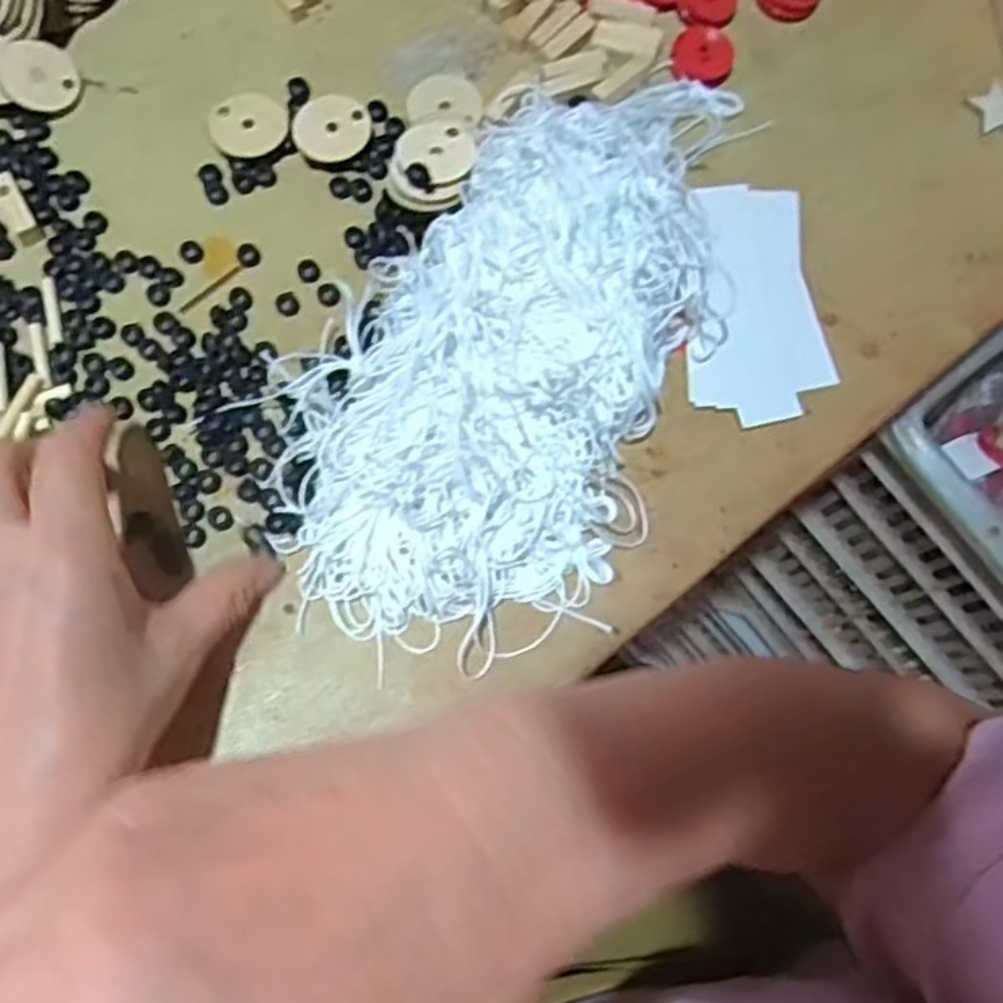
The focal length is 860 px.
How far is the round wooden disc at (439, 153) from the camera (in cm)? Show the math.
Endpoints: (393, 153), (477, 153)
Real size ≈ 3.6 cm
Size in pixels = 477 - 393 = 84 px
Depth = focal length * real size / size in pixels = 860 * 3.6 / 84 = 36.9 cm
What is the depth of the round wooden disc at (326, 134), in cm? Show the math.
Endpoints: (290, 130), (372, 130)
Real size ≈ 3.7 cm
Size in pixels = 372 - 290 = 82 px
Depth = focal length * real size / size in pixels = 860 * 3.7 / 82 = 38.8 cm
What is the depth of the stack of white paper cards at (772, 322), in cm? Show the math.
Endpoints: (742, 184), (757, 428)
Real size ≈ 10.6 cm
Size in pixels = sqrt((757 - 742)^2 + (428 - 184)^2) = 244 px
Depth = focal length * real size / size in pixels = 860 * 10.6 / 244 = 37.4 cm
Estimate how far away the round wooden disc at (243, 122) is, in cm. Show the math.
Endpoints: (207, 124), (289, 124)
Real size ≈ 3.7 cm
Size in pixels = 289 - 207 = 82 px
Depth = focal length * real size / size in pixels = 860 * 3.7 / 82 = 38.8 cm
